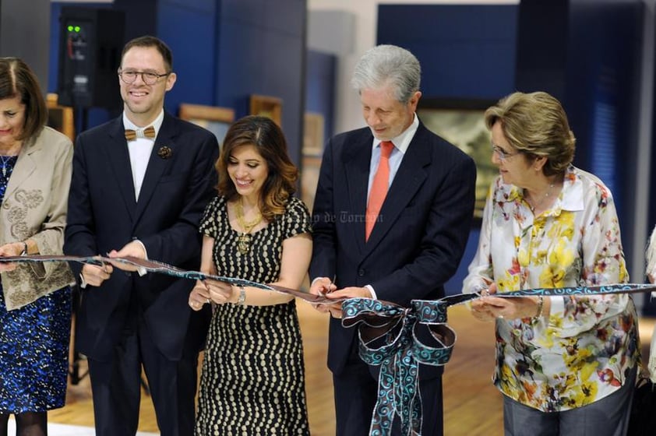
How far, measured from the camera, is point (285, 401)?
11.5 ft

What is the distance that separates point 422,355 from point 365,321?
224 mm

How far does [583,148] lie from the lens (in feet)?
25.5

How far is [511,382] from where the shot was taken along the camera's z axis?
3121 mm

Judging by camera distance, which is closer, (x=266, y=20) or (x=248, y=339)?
(x=248, y=339)

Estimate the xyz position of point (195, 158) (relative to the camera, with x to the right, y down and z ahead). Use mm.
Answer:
(-498, -225, 3682)

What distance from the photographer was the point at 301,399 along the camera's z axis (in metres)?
3.55

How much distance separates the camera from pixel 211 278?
130 inches

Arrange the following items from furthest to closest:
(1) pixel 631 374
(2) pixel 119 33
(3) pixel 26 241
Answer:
(2) pixel 119 33 > (3) pixel 26 241 > (1) pixel 631 374

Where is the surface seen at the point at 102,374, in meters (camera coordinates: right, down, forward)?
(-0.85, 0.59, 3.67)

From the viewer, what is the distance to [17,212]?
12.2ft

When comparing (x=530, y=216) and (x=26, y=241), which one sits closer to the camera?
(x=530, y=216)

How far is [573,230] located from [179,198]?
147 centimetres

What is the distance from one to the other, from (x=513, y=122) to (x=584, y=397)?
0.87 m

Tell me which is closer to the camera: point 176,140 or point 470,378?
point 176,140

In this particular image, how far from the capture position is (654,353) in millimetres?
2977

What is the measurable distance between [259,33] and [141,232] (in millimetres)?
7948

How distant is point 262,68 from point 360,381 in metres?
8.38

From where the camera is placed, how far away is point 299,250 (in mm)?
3438

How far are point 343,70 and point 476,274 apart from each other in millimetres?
11023

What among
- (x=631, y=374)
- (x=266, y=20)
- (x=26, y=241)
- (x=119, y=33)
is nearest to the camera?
(x=631, y=374)

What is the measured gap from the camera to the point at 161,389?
366cm

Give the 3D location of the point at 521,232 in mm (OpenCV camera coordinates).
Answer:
(607, 45, 3062)
